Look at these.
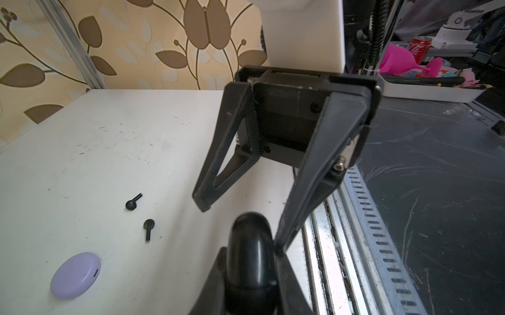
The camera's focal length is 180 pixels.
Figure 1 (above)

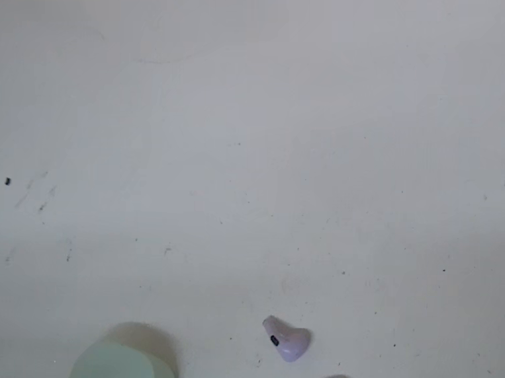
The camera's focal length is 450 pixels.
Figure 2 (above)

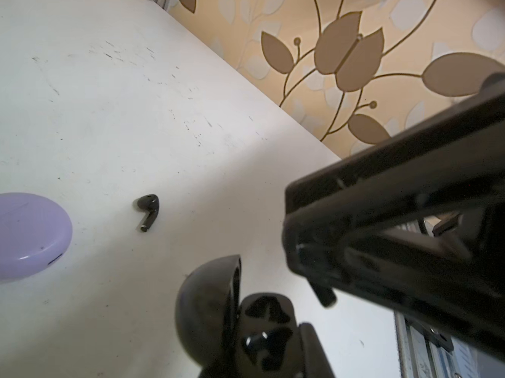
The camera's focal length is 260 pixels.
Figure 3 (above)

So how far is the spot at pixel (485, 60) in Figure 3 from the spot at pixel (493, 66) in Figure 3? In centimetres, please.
I get 1.8 cm.

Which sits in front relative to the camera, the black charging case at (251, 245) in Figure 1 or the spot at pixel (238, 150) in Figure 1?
The closer one is the black charging case at (251, 245) in Figure 1.

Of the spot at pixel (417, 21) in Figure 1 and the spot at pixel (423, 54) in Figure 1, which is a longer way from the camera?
It would be the spot at pixel (417, 21) in Figure 1.

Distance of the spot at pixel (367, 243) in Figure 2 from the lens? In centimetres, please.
The spot at pixel (367, 243) in Figure 2 sits about 26.8 cm away.

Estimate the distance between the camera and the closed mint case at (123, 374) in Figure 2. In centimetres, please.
27.6 cm from the camera.

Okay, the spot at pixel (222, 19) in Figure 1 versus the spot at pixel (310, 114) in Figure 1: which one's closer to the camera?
The spot at pixel (310, 114) in Figure 1, by the look of it.

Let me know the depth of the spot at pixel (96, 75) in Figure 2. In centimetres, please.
47.1 cm or so.

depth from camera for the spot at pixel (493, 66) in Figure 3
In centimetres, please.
48.9 cm, roughly.

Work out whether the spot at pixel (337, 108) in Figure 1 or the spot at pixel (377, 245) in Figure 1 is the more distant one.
The spot at pixel (377, 245) in Figure 1 is the farther one.

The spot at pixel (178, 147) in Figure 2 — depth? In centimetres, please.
Estimated at 38.2 cm.

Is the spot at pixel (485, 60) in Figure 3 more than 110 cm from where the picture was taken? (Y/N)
N

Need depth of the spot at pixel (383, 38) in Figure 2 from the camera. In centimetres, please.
34.5 cm or so.

